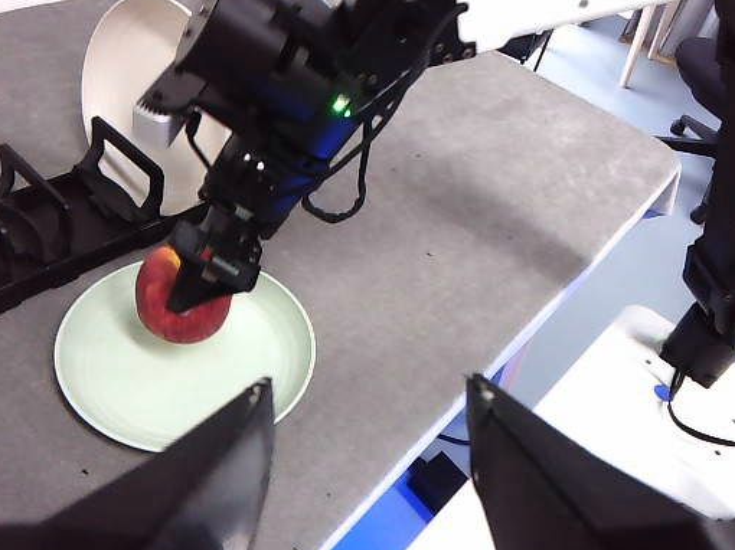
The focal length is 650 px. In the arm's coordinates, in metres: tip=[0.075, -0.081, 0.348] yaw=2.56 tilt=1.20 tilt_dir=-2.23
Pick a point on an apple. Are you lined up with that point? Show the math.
Apple: at (188, 327)
Spot straight below the gripper: below the image
Gap right in the image ≈ -0.083 m
Gap up in the image ≈ 0.254 m
Image right, in the arm's axes = (cos(yaw), sin(yaw)) = (cos(2.56), sin(2.56)) = (-0.836, 0.549)
Image up, in the arm's axes = (-sin(yaw), cos(yaw)) = (-0.549, -0.836)
Move = gap right × image right + gap up × image up = -0.083 × (-0.836, 0.549) + 0.254 × (-0.549, -0.836) = (-0.070, -0.258) m
New position = tip + move = (0.075, -0.081) + (-0.070, -0.258) = (0.005, -0.339) m
Length of the move = √((-0.070)² + (-0.258)²) = 0.267 m
Lined up (within 0.02 m)? 0.267 ≥ 0.02, so no
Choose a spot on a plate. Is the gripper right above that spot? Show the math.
Plate: at (116, 379)
Spot straight below the gripper: below the image
Gap right in the image ≈ -0.134 m
Gap up in the image ≈ 0.239 m
Image right, in the arm's axes = (cos(yaw), sin(yaw)) = (cos(2.56), sin(2.56)) = (-0.836, 0.549)
Image up, in the arm's axes = (-sin(yaw), cos(yaw)) = (-0.549, -0.836)
Move = gap right × image right + gap up × image up = -0.134 × (-0.836, 0.549) + 0.239 × (-0.549, -0.836) = (-0.019, -0.273) m
New position = tip + move = (0.075, -0.081) + (-0.019, -0.273) = (0.056, -0.354) m
Length of the move = √((-0.019)² + (-0.273)²) = 0.274 m
Lined up (within 0.02 m)? 0.274 ≥ 0.02, so no
